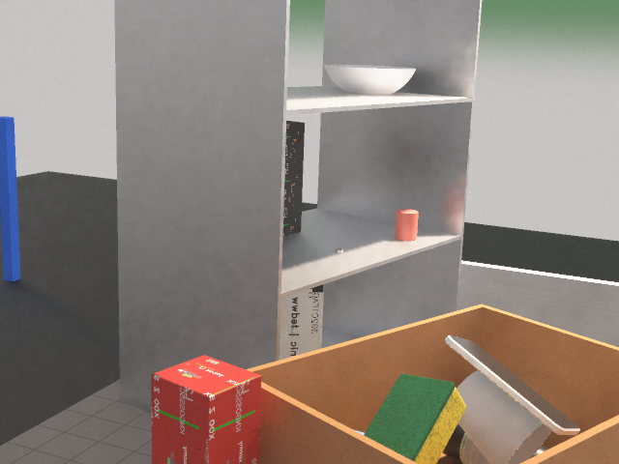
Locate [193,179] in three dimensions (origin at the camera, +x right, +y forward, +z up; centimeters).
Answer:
(-14.0, 102.5, 6.4)

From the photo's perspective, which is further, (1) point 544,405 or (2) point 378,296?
(2) point 378,296

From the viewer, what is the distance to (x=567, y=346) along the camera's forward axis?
101.2 centimetres

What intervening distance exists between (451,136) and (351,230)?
0.683ft

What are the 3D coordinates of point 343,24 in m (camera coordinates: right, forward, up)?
(0.056, 1.379, 0.337)

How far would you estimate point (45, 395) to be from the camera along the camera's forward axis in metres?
2.655

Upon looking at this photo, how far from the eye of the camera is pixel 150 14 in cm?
102.8

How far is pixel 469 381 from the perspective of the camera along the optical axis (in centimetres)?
92.3

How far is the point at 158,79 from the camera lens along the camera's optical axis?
3.402 feet

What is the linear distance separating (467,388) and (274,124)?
35.7 centimetres

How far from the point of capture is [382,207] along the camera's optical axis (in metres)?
1.387

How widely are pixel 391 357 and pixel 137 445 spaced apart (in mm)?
337

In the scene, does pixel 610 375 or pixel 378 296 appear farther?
pixel 378 296

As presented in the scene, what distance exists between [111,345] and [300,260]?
2135 millimetres

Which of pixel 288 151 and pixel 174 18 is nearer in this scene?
pixel 174 18

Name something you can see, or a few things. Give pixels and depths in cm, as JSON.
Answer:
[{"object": "phone", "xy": [514, 386], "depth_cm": 87.0}, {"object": "cylinder", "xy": [406, 224], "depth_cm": 124.8}]

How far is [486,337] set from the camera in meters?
1.102

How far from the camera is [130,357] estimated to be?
1156 millimetres
